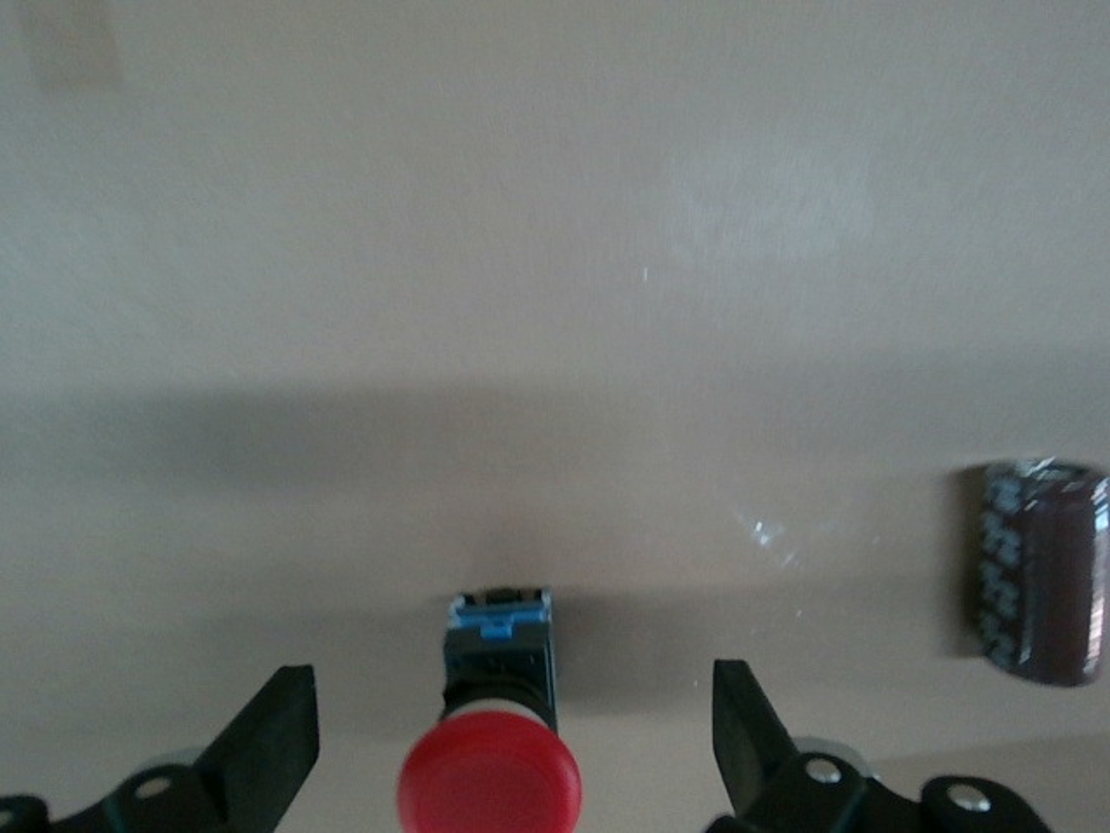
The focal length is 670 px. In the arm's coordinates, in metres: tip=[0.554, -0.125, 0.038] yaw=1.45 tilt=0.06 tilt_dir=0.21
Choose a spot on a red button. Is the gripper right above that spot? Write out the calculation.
Red button: pixel (488, 771)
Spot straight below the gripper: (518, 678)
Gap right in the picture ≈ -0.005 m
Gap up in the picture ≈ -0.004 m
Picture right, in the arm's axes = (cos(yaw), sin(yaw)) = (cos(1.45), sin(1.45)) = (0.121, 0.993)
Picture up, in the arm's axes = (-sin(yaw), cos(yaw)) = (-0.993, 0.121)
Move = gap right × picture right + gap up × picture up = -0.005 × (0.121, 0.993) + (-0.004) × (-0.993, 0.121) = (0.003, -0.005) m
Target = tip + move = (0.554, -0.125) + (0.003, -0.005) = (0.557, -0.130) m
Length of the move = √(0.003² + (-0.005)²) = 0.006 m
Lined up (within 0.02 m)? 0.006 < 0.02, so yes
